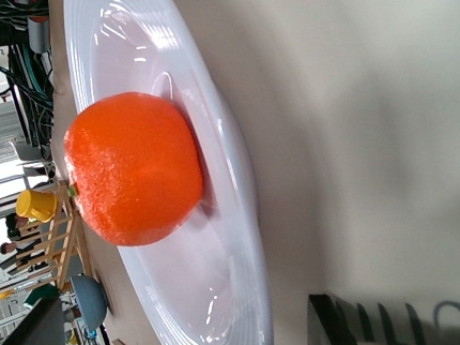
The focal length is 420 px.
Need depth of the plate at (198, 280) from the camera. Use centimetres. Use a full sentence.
The distance between the camera and the plate at (198, 280) comes out to 22.3 cm.
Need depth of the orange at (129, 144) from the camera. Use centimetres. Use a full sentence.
The distance between the camera and the orange at (129, 144) comes out to 17.7 cm.
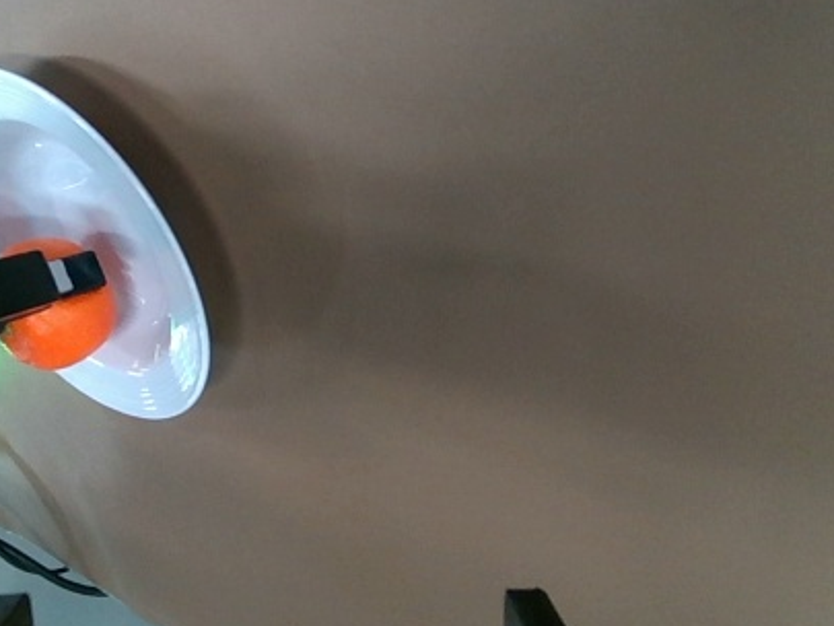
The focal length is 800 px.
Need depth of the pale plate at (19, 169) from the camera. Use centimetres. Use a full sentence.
The distance between the camera and the pale plate at (19, 169) comes out to 45.1 cm.
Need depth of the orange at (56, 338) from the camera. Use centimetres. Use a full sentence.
The distance between the camera and the orange at (56, 338) comes out to 43.8 cm.
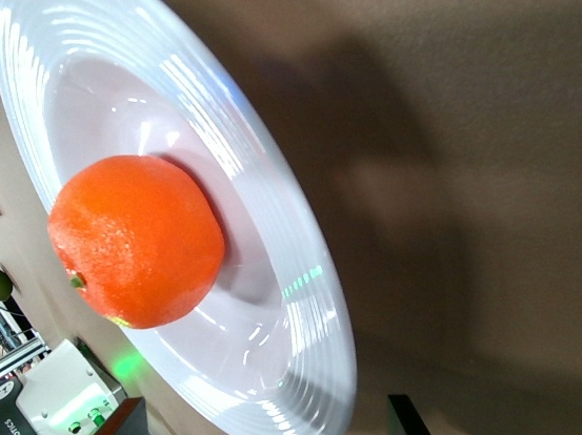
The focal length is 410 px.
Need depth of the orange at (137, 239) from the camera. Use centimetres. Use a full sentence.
The distance between the camera and the orange at (137, 239) comes out to 14.7 cm.
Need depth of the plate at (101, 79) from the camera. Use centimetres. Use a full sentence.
The distance between the camera and the plate at (101, 79) comes out to 15.4 cm.
